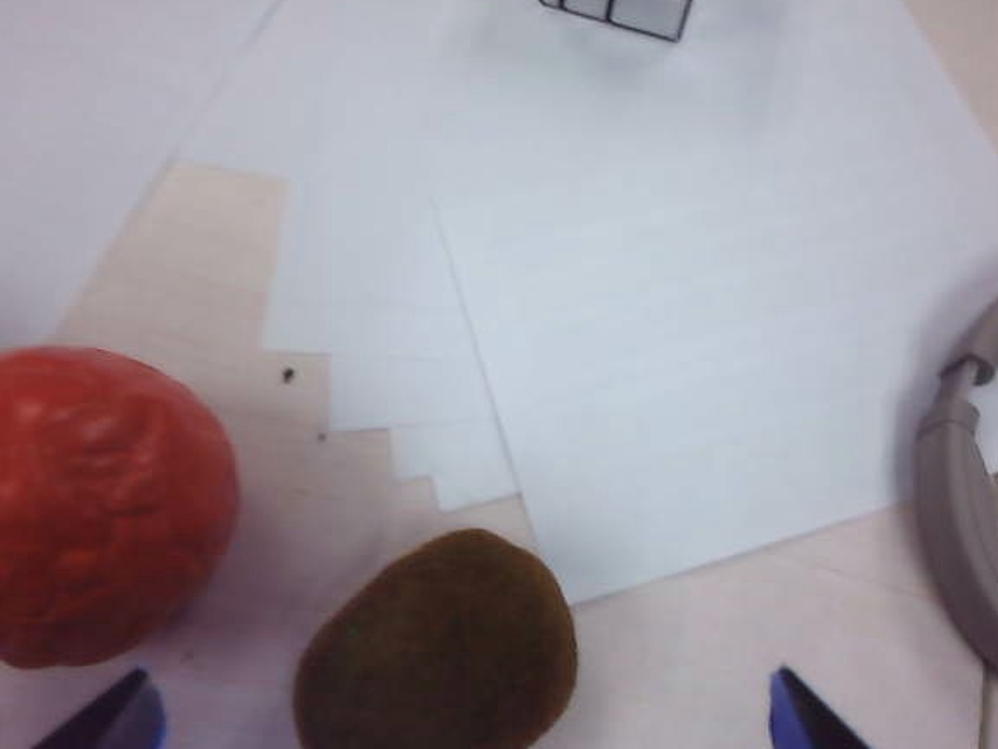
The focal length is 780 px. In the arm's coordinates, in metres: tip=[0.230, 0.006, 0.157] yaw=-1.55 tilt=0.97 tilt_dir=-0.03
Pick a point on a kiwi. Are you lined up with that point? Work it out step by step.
Kiwi: at (436, 661)
Spot straight below the gripper: (466, 696)
Error right in the picture ~ -0.007 m
Error up in the picture ~ 0.006 m
Picture right, in the arm's axes = (cos(yaw), sin(yaw)) = (cos(-1.55), sin(-1.55)) = (0.021, -1.000)
Picture up, in the arm's axes = (-sin(yaw), cos(yaw)) = (1.000, 0.021)
Move = error right * picture right + error up * picture up = -0.007 * (0.021, -1.000) + 0.006 * (1.000, 0.021) = (0.006, 0.007) m
Target = tip + move = (0.230, 0.006) + (0.006, 0.007) = (0.236, 0.013) m
Length of the move = sqrt(0.006**2 + 0.007**2) = 0.009 m
Lined up (within 0.02 m)? 0.009 < 0.02, so yes
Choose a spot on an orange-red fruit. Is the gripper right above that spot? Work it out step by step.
Orange-red fruit: at (94, 505)
Spot straight below the gripper: (466, 696)
Error right in the picture ~ -0.078 m
Error up in the picture ~ 0.034 m
Picture right, in the arm's axes = (cos(yaw), sin(yaw)) = (cos(-1.55), sin(-1.55)) = (0.021, -1.000)
Picture up, in the arm's axes = (-sin(yaw), cos(yaw)) = (1.000, 0.021)
Move = error right * picture right + error up * picture up = -0.078 * (0.021, -1.000) + 0.034 * (1.000, 0.021) = (0.032, 0.079) m
Target = tip + move = (0.230, 0.006) + (0.032, 0.079) = (0.262, 0.085) m
Length of the move = sqrt(0.032**2 + 0.079**2) = 0.085 m
Lined up (within 0.02 m)? 0.085 >= 0.02, so no
